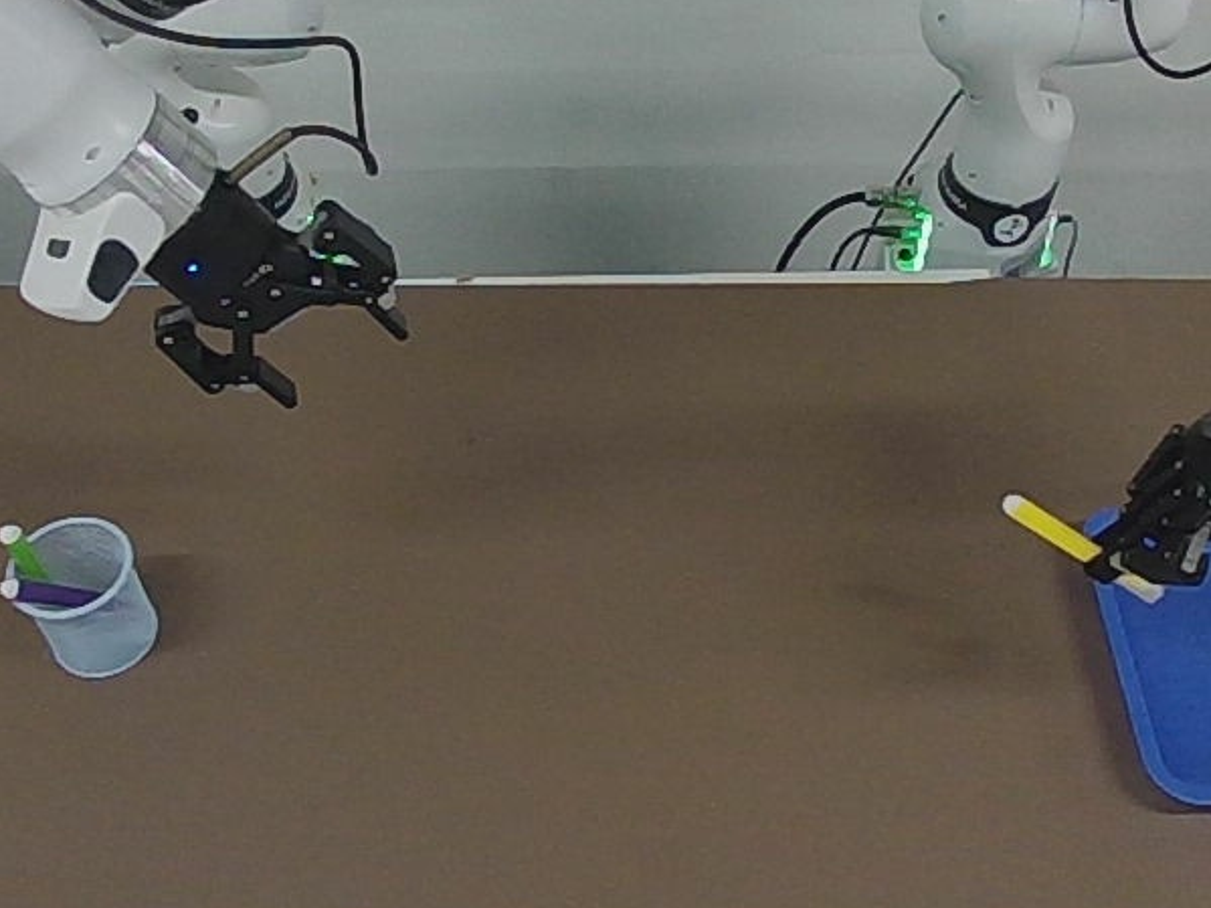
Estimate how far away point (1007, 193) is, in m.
1.286
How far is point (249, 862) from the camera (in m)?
0.896
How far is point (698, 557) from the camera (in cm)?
105.7
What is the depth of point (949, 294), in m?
1.247
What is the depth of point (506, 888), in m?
0.888
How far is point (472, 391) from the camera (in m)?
1.163
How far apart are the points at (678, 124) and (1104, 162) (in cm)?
67.8
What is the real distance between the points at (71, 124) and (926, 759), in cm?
71.7
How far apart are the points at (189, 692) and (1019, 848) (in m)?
0.644
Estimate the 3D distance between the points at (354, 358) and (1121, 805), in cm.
77.0
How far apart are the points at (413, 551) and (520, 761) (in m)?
0.217
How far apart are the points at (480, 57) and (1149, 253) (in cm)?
116.9
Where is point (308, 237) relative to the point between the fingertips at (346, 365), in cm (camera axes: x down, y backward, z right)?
-6.5, 8.8, -0.3
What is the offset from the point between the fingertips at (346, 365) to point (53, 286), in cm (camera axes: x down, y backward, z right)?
-2.0, 17.1, -11.6
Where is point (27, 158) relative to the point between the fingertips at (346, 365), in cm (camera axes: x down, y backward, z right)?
-7.7, 20.5, -11.3
